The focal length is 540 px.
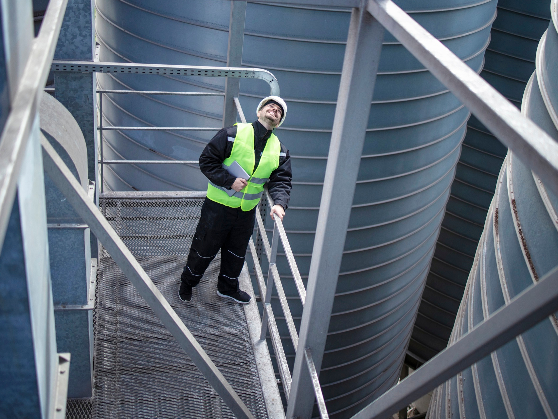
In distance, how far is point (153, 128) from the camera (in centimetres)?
356

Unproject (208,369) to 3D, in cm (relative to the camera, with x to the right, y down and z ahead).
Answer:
(-27, 61, 205)

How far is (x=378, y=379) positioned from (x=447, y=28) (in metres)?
4.02

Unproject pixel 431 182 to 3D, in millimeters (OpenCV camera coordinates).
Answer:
(1480, -257, 5236)

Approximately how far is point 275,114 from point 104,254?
1.52m

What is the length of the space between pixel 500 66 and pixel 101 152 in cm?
511

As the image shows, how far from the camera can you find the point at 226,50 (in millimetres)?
4027

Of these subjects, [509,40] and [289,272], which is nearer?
[289,272]

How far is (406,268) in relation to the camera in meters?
5.67

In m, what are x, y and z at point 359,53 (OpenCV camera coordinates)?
(0.22, -0.43, 1.51)

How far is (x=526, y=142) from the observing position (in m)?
0.80

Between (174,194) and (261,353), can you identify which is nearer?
(261,353)

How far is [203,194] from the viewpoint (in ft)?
12.2

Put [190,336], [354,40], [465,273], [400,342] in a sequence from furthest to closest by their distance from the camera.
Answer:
[465,273], [400,342], [190,336], [354,40]

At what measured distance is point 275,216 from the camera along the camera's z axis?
257 centimetres

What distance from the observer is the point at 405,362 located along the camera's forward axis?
30.6 ft

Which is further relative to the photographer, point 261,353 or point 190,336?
point 261,353

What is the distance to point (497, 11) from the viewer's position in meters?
6.17

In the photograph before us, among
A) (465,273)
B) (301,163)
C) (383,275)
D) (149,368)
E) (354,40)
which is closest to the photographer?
(354,40)

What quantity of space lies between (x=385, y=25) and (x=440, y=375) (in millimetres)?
853

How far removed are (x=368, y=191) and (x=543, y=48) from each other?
7.64 feet

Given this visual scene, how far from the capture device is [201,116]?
4.34 meters

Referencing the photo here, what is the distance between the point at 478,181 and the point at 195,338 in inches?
207
